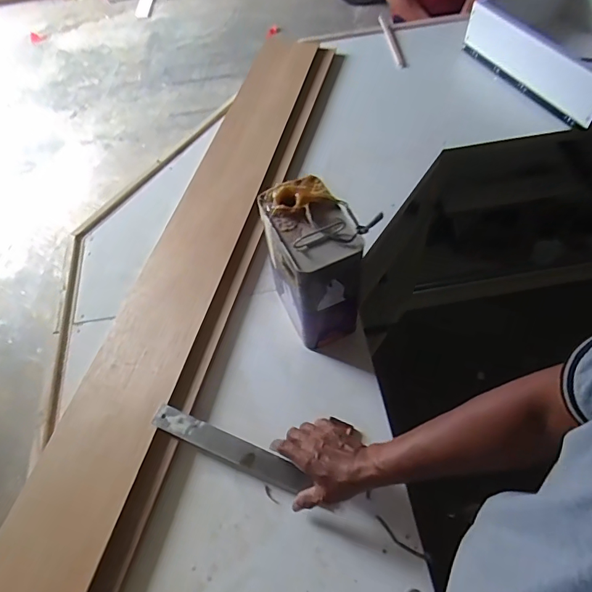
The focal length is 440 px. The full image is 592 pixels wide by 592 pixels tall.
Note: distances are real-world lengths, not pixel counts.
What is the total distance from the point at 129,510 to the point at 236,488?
16.6 cm

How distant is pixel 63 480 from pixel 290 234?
0.51 m

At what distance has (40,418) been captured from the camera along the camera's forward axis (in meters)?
0.76

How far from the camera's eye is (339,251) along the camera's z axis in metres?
0.62

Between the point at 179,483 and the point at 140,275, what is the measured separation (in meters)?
0.42

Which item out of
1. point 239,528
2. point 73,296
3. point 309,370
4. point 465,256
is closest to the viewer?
point 239,528

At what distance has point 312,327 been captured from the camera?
0.74 m

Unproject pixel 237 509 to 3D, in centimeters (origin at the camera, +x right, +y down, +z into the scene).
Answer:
(-8.9, 32.1, 66.8)

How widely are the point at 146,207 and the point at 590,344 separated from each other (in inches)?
35.73

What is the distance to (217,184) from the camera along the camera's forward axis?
1.11 meters

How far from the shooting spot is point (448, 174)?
46.04 inches

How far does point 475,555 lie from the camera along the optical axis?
1.360 feet

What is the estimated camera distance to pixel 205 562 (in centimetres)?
63.6

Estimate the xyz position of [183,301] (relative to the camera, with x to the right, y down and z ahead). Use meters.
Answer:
(-0.228, 0.011, 0.896)

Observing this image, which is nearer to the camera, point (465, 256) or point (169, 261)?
point (169, 261)

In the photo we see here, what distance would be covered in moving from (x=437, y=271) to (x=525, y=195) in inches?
16.85

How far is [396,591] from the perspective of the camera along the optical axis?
0.60 metres

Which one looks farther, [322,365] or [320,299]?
[322,365]

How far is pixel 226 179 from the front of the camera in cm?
111.8

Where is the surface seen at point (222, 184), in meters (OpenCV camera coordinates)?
(-0.184, -0.280, 1.109)

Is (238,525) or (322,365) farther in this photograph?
(322,365)

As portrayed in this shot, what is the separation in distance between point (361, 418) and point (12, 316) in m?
1.78

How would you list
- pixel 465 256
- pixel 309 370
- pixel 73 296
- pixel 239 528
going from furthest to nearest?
pixel 465 256, pixel 73 296, pixel 309 370, pixel 239 528
